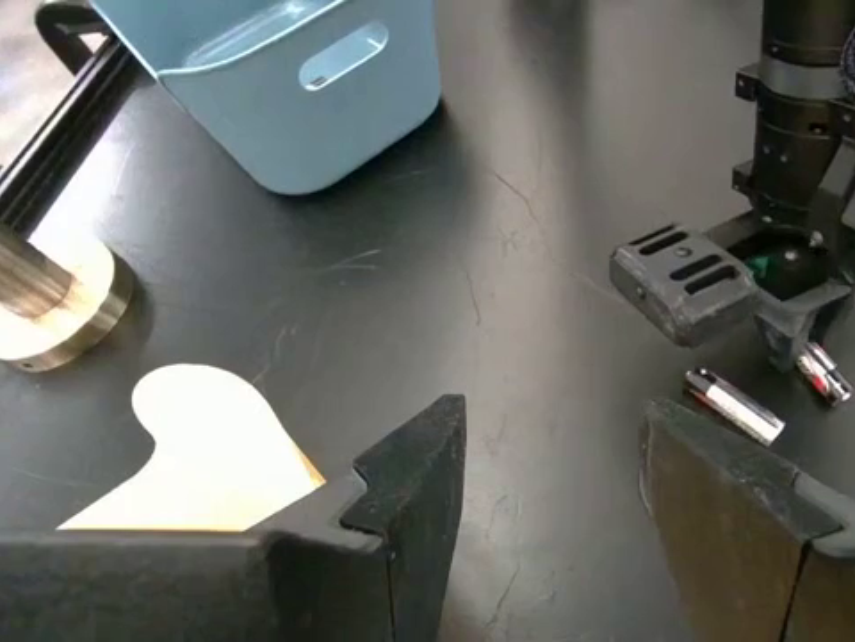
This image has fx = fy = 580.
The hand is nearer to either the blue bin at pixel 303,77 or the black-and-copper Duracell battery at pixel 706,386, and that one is the black-and-copper Duracell battery.
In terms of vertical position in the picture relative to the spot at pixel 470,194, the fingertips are further down.
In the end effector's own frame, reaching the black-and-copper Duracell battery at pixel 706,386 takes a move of 0.099 m to the right, 0.078 m down and 0.182 m forward.
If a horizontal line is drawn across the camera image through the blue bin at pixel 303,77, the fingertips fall below it.
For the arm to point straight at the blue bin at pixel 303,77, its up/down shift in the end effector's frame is 0.081 m up.
